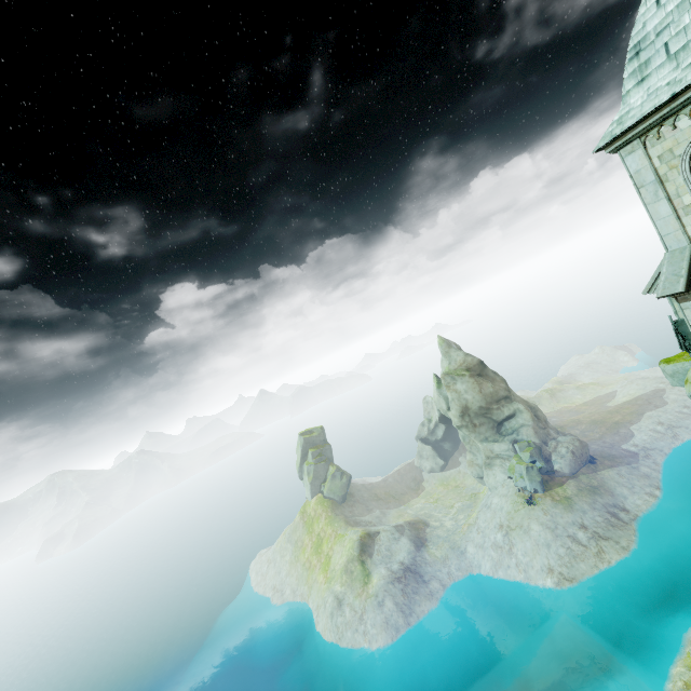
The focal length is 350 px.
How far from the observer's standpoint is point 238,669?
2484 inches

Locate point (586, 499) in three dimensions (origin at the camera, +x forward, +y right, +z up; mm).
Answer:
(51969, 36297, -23142)

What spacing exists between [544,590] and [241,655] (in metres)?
56.4

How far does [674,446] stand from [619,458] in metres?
10.3

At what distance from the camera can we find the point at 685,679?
30.6 meters

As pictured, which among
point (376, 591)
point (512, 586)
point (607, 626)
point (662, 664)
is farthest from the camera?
point (376, 591)

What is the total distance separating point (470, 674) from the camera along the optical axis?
4294 centimetres

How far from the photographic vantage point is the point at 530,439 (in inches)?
2403

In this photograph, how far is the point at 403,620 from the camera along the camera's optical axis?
164ft

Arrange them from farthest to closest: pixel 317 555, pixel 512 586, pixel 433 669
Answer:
pixel 317 555
pixel 512 586
pixel 433 669

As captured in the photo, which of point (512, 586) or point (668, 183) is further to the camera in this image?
point (512, 586)

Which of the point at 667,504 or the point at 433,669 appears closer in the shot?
the point at 433,669

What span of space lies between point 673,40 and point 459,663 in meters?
60.3

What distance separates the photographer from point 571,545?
47312mm

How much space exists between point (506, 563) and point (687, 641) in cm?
1990

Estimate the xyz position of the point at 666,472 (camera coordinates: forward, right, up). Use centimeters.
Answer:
(5569, 5177, -2045)

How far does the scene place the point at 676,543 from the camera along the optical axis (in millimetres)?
44500

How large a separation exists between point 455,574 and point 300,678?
2895 cm

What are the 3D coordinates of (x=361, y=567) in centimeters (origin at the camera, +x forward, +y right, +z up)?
(5838, 265, -3749)

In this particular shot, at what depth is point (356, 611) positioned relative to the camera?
5322 cm

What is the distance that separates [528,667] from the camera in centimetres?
4069

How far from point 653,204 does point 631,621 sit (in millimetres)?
50137

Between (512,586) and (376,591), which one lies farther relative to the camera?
(376,591)
